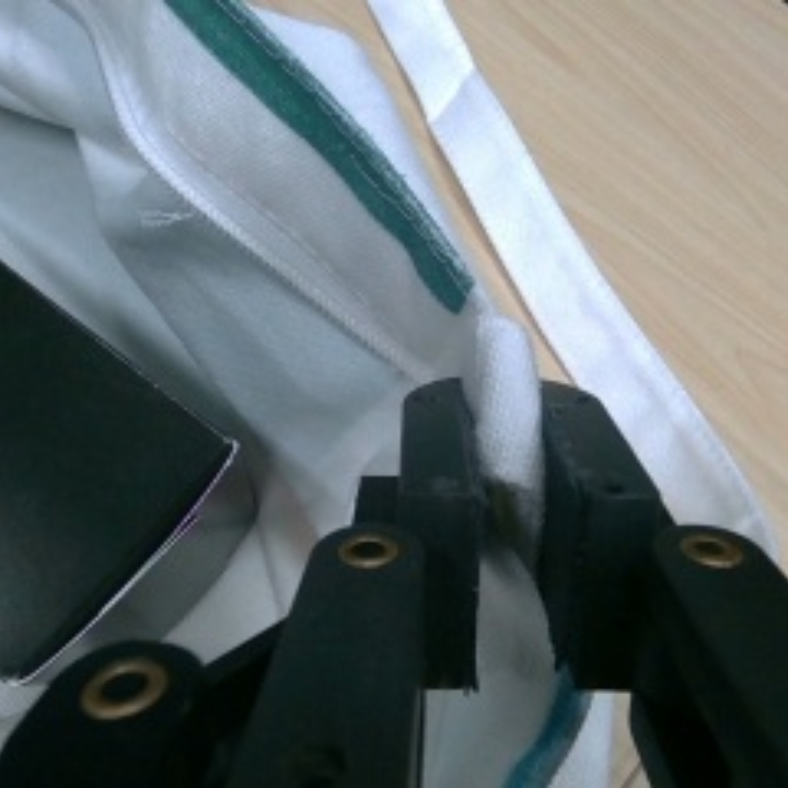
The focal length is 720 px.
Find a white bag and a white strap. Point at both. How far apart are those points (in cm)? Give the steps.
White bag: pixel (155, 142), depth ≈ 9.9 cm
White strap: pixel (605, 352), depth ≈ 21.4 cm
Gap in the image plane ≈ 9.3 cm
Depth gap = 21.4 - 9.9 = 11.5 cm
Straight-line distance = √(gap in the image plane² + depth gap²) = √(9.3² + 11.5²) = 14.8 cm
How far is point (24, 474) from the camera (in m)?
0.114
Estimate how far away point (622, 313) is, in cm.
21.7
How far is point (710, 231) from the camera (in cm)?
24.2
